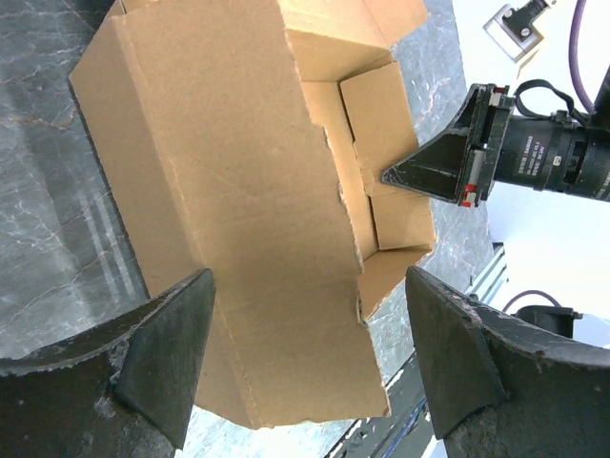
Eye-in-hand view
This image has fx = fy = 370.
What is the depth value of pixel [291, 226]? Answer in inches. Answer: Roughly 5.5 in from the viewpoint.
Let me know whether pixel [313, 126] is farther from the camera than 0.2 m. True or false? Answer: False.
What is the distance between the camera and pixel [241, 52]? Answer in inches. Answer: I'd estimate 5.1 in.
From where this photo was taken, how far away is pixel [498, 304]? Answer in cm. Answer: Maybe 72.0 cm.
